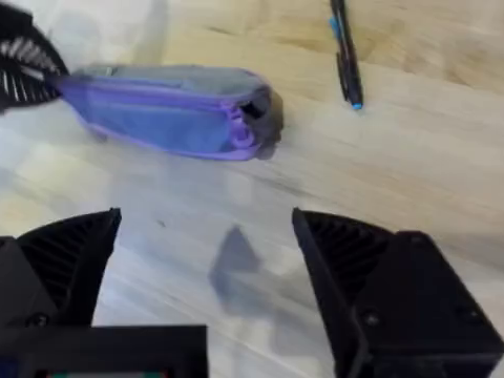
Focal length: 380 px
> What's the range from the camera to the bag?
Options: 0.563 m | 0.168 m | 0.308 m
0.308 m
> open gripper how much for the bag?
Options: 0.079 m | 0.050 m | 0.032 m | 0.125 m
0.079 m
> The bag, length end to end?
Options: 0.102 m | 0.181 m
0.181 m
